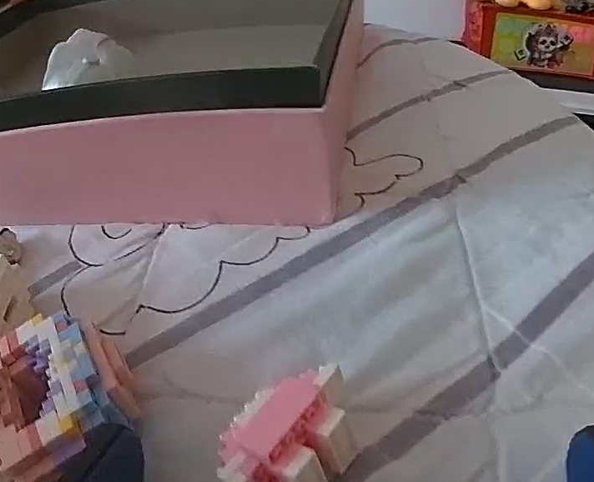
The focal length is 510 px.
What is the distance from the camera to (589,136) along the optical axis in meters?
0.221

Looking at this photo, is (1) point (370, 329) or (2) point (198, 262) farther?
(2) point (198, 262)

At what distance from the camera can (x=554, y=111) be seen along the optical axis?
23.8 cm

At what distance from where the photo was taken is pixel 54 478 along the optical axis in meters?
0.103

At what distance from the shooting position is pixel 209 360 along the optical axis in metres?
0.138

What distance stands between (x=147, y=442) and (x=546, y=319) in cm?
11.6

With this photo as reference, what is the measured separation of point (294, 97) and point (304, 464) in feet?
0.349

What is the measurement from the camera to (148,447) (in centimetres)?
11.9

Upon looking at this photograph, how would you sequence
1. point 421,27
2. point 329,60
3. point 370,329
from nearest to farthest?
point 370,329
point 329,60
point 421,27

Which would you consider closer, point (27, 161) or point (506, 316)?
point (506, 316)

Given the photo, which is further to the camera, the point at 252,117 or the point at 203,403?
the point at 252,117

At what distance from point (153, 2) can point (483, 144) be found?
27.9 centimetres

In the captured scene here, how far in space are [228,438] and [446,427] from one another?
5.2 centimetres

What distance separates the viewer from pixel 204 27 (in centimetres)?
36.4

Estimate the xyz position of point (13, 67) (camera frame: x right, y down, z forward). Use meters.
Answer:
(-0.227, -0.141, 0.349)

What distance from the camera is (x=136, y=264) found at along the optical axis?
6.86 inches

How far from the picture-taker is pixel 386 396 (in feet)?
0.406

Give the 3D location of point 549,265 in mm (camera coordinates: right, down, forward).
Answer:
(82, 7, 153)

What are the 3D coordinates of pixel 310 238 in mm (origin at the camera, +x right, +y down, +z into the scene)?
(5, -1, 174)

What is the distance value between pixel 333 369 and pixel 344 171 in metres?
0.105

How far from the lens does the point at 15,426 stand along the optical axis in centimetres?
10.5

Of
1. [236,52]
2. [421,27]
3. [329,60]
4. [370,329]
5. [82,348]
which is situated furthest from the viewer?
[421,27]

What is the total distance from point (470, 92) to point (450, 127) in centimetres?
4.4
